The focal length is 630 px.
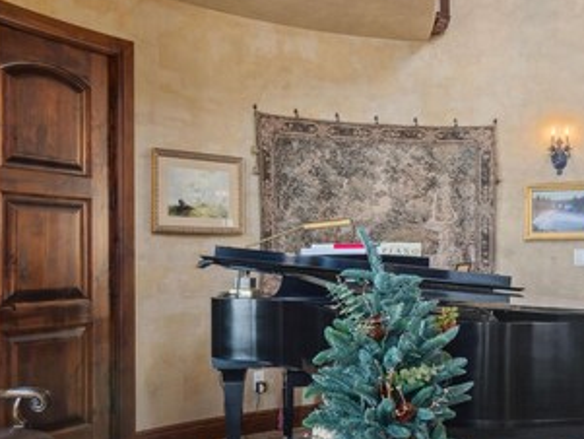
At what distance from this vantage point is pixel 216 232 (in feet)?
14.8

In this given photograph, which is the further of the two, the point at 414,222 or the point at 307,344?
the point at 414,222

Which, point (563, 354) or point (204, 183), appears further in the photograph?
point (204, 183)

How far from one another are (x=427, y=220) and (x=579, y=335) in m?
3.07

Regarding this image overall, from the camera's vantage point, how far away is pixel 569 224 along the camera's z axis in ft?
15.2

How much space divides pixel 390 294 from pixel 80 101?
9.93 feet

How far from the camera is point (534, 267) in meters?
4.76

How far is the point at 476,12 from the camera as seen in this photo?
5.10 meters

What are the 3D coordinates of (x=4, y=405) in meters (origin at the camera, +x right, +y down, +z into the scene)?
(-1.53, 1.02, 3.60)

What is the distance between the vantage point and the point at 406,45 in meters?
5.13

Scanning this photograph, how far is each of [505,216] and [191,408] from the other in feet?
9.10

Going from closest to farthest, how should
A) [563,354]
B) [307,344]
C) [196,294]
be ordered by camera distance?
[563,354] → [307,344] → [196,294]

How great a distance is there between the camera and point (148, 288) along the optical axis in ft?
13.9

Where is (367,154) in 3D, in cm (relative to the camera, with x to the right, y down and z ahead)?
(61, -49, 496)

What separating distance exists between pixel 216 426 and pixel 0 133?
90.2 inches

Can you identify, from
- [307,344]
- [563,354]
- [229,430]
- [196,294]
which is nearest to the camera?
[563,354]

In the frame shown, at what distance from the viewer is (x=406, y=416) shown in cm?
151

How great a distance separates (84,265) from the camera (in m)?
4.03

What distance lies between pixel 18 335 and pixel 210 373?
130 cm

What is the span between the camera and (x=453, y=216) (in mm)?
4908

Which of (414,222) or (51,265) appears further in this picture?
(414,222)

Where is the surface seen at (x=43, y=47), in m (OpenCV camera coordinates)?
(-1.37, -0.95, 3.92)

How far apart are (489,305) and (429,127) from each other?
2.90 meters
